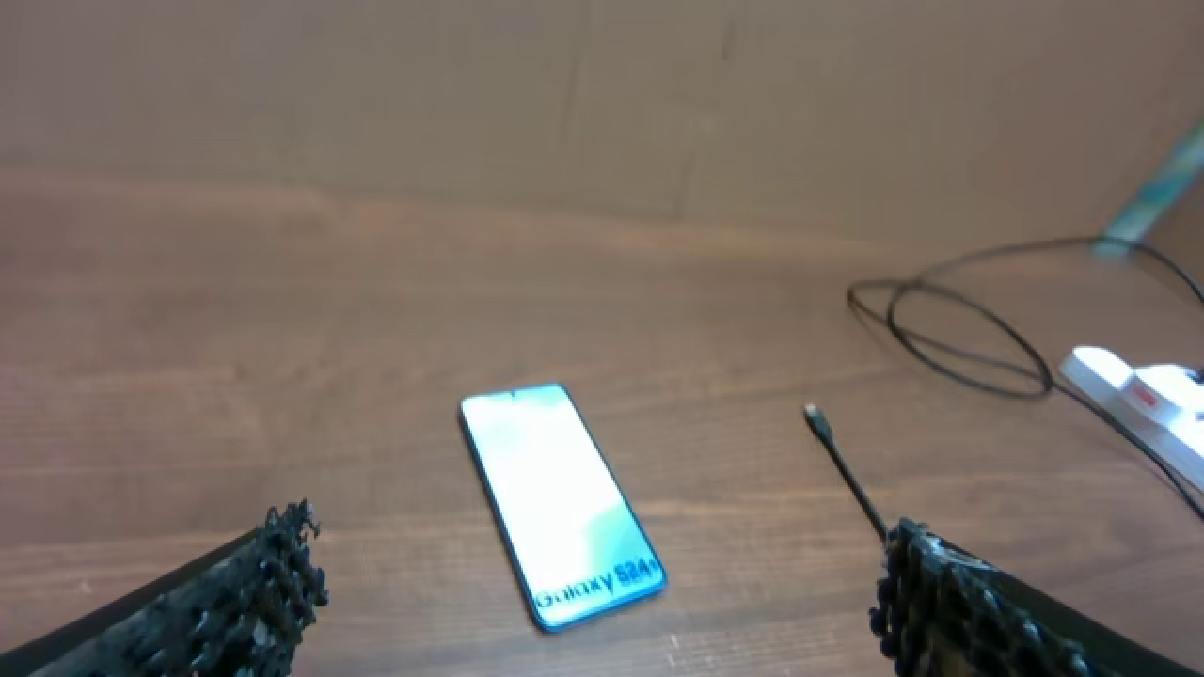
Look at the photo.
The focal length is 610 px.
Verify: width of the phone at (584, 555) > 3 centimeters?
yes
